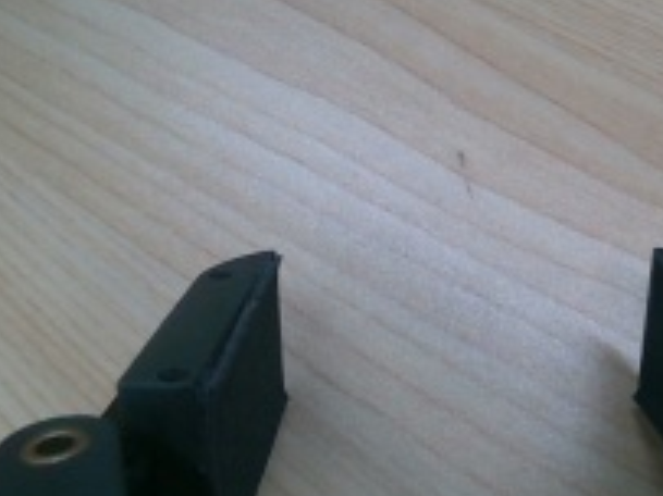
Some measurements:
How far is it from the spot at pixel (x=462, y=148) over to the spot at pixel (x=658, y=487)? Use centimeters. about 6.7cm
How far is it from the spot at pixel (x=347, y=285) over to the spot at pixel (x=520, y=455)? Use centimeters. about 3.9cm
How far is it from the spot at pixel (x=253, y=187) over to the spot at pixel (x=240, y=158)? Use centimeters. about 0.7cm
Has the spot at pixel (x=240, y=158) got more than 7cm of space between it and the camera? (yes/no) yes
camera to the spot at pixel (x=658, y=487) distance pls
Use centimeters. about 9.8cm
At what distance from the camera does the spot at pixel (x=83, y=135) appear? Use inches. about 5.6in
